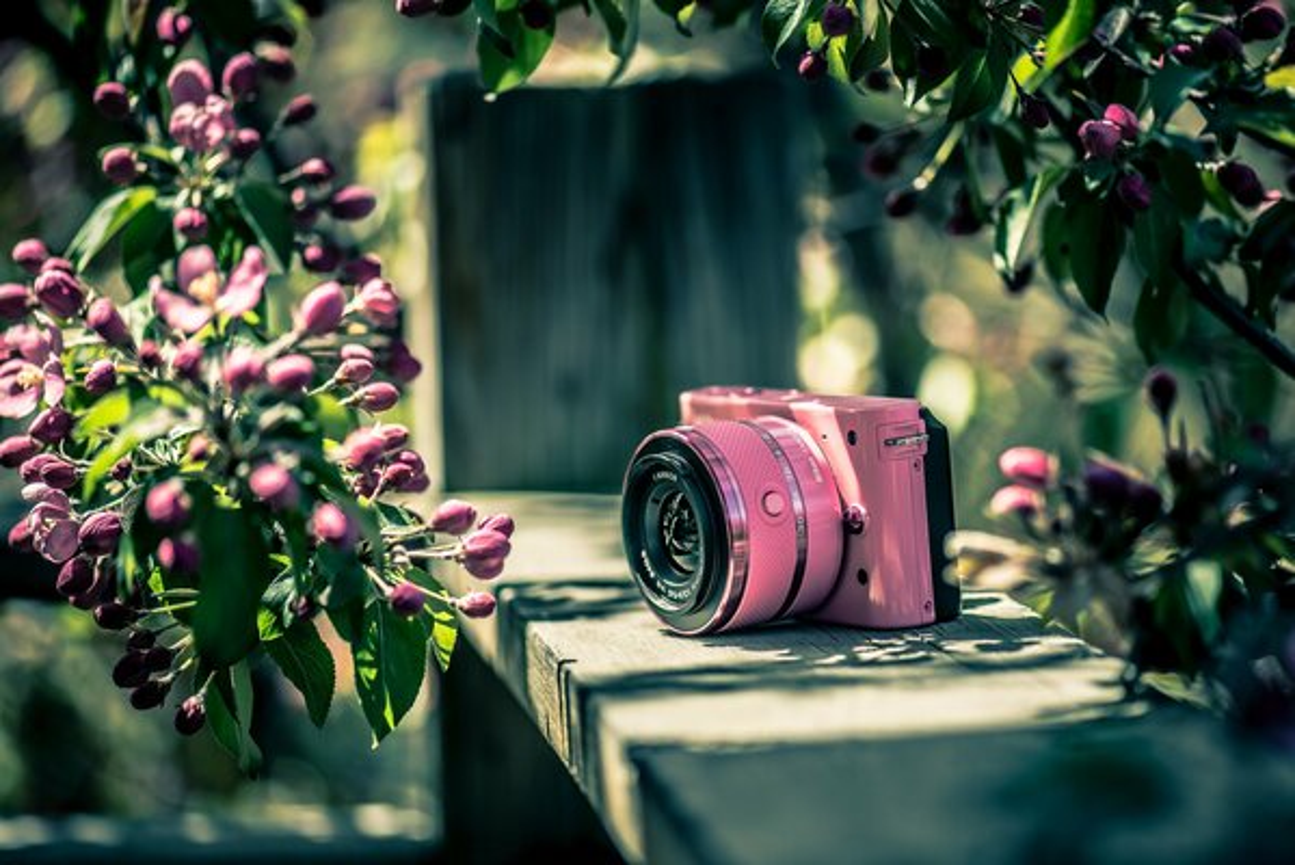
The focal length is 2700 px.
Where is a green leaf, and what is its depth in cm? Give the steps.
Location: (230, 582)
Opposite edges: (225, 664), (232, 509)
Span in pixels = √((232 − 225)² + (664 − 509)²) = 155 px
Physical span ≈ 3.7 cm
Distance from the camera = focal length × physical span ÷ span in pixels = 2700 × 3.7 ÷ 155 = 64.5 cm
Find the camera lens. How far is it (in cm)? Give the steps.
Location: (731, 524)
Opposite edges: (623, 533), (839, 513)
Span in pixels = √((839 − 623)² + (533 − 513)²) = 217 px
Physical span ≈ 6.0 cm
Distance from the camera = focal length × physical span ÷ span in pixels = 2700 × 6.0 ÷ 217 = 74.7 cm
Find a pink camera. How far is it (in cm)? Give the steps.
Location: (790, 513)
Opposite edges: (625, 513), (950, 513)
Span in pixels = 950 − 625 = 325 px
Physical span ≈ 9.1 cm
Distance from the camera = focal length × physical span ÷ span in pixels = 2700 × 9.1 ÷ 325 = 75.6 cm
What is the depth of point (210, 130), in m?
0.744
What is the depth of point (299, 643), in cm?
70.0
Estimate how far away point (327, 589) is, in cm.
66.3
